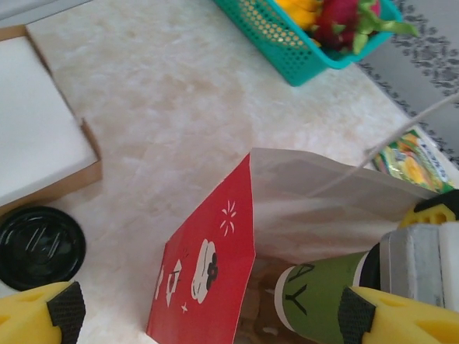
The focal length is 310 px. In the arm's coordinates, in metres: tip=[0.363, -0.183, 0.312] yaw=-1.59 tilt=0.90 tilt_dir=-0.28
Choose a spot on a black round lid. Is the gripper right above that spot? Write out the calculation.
Black round lid: at (37, 246)
Where the gripper would land: (132, 314)
Gap right in the image ≈ -0.109 m
Gap up in the image ≈ 0.066 m
Image right, in the arm's axes = (cos(yaw), sin(yaw)) = (cos(-1.59), sin(-1.59)) = (-0.019, -1.000)
Image up, in the arm's axes = (-sin(yaw), cos(yaw)) = (1.000, -0.019)
Move = gap right · image right + gap up · image up = -0.109 · (-0.019, -1.000) + 0.066 · (1.000, -0.019) = (0.068, 0.108) m
Goal = tip + move = (0.363, -0.183) + (0.068, 0.108) = (0.431, -0.075) m
Length of the move = √(0.068² + 0.108²) = 0.128 m
Lined up (within 0.02 m)? 0.128 ≥ 0.02, so no
